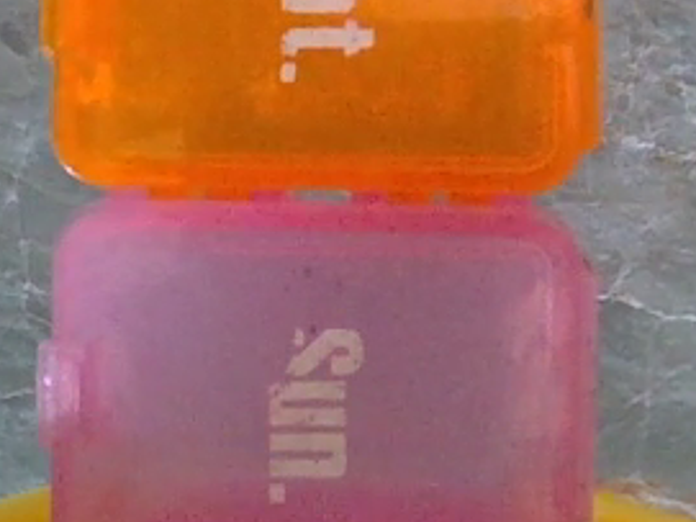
What is the distance between the camera and the containers seen at (322,37), in cm? No need to be exact. Just the number. -> 7
What's the distance from my viewpoint to the surface at (635,114), in cm? No need to be exact. Just the number. -> 17
What's the as-the-crow-flies distance from the containers seen at (322,37) to the surface at (376,358), in cm? No need to be exact. Just the number. -> 2
How far away from the viewer does the surface at (414,214) sit, in cm? No need to be exact. Just the number. -> 7
How far would I have to move to get from the surface at (509,78) to the surface at (635,114) in a straight line, in cm? No need to be exact. Just the number. -> 10
What's the depth of the surface at (476,358) in this frame, in cm? No need to be exact. Just the number. -> 7
I want to know how far the surface at (509,78) is from the camera. (in cm) No need to be exact. Just the number. -> 7
